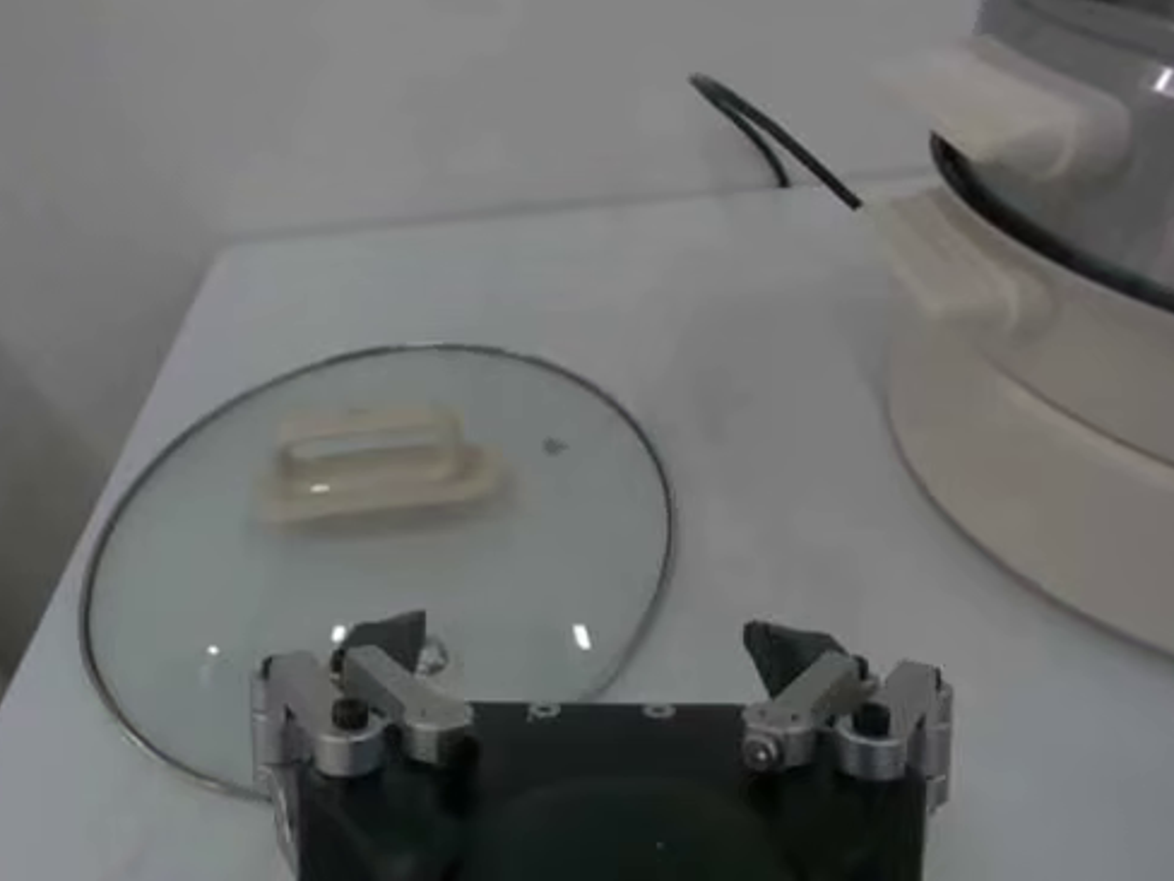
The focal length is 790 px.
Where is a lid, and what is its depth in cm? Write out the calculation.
Position in the image: (431, 480)
Edges: (82, 632), (662, 472)
Size in the image = sqrt((662 - 82)^2 + (632 - 472)^2) = 602 px
Actual size ≈ 28.4 cm
Depth = focal length * actual size / size in the image = 790 * 28.4 / 602 = 37.3 cm
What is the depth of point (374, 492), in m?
0.36
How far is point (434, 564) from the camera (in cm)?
37.2
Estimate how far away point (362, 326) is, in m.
0.53
